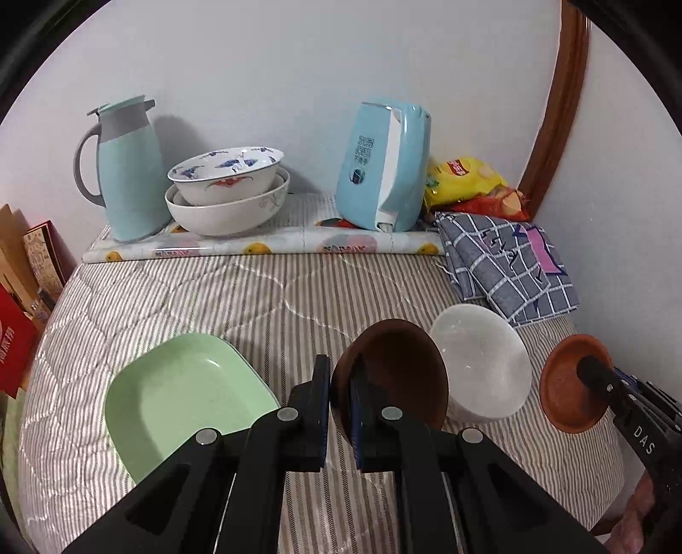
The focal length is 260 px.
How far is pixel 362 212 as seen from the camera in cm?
38.1

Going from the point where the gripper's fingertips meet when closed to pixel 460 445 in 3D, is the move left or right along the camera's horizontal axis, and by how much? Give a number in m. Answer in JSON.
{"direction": "right", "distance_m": 0.036}

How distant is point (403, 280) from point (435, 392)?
23.7cm

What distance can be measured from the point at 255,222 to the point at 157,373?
22.7 centimetres

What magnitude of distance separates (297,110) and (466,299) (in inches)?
16.22

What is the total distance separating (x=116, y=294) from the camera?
0.271 meters

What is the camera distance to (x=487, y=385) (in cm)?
23.9

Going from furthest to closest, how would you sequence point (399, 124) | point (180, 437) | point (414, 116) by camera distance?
point (399, 124), point (414, 116), point (180, 437)

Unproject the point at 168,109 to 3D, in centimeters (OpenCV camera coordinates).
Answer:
(-30.2, -33.5, 30.5)

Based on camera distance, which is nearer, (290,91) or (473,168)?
(290,91)

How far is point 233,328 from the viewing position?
0.268 meters

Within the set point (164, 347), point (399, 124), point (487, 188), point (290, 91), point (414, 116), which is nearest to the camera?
point (164, 347)

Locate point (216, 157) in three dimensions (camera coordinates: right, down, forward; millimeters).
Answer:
(-211, -244, 378)

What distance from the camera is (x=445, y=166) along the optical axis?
432 millimetres

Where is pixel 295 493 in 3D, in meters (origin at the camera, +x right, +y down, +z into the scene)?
(-0.034, 0.162, 0.168)

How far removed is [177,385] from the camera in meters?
0.201

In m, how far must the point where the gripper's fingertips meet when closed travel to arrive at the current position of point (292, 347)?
0.141

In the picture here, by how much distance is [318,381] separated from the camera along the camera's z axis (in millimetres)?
97

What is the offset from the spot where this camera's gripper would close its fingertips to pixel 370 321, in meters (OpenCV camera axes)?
(0.039, -0.007, 0.166)

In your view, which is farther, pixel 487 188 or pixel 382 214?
pixel 487 188

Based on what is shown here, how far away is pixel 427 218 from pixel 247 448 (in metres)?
0.453

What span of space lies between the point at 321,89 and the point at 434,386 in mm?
465

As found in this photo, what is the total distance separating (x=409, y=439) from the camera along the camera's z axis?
0.065 m

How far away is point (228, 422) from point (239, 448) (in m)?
0.156

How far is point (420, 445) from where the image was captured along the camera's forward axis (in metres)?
0.062

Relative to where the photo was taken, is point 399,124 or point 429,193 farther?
point 429,193

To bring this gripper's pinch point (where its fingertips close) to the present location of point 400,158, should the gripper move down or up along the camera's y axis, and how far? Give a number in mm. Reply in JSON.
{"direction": "up", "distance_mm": 195}
